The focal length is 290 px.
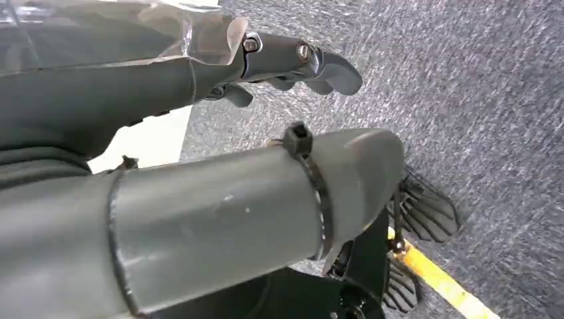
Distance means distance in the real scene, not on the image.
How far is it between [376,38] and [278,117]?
0.340 metres

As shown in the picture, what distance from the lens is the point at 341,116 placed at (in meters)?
0.680

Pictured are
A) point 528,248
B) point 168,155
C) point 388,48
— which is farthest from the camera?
point 168,155

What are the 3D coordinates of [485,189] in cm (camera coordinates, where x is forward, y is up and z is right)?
(48.5, -4.9, 34.2)

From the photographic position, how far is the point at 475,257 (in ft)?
1.650

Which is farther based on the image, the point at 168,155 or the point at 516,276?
the point at 168,155

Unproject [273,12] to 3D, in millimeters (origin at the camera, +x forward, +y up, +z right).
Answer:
(800, 420, -38)

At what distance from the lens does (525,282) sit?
18.03 inches

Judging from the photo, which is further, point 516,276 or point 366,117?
point 366,117

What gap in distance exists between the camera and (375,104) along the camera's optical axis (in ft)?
2.025

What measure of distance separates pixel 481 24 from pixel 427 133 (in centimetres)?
20.0

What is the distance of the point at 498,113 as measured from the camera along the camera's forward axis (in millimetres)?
466

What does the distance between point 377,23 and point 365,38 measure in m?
0.037

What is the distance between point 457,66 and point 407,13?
0.149m

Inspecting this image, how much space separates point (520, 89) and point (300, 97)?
18.19 inches

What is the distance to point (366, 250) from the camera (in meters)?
0.327

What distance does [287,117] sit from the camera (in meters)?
0.802

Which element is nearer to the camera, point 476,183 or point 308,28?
point 476,183

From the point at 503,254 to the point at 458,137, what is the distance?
210 mm

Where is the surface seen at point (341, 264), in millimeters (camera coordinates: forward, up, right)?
(317, -116, 61)

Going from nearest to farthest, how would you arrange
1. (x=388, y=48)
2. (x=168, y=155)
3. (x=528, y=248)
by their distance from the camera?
(x=528, y=248), (x=388, y=48), (x=168, y=155)

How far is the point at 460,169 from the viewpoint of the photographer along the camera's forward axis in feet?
1.672

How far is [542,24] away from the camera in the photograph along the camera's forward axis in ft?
1.386
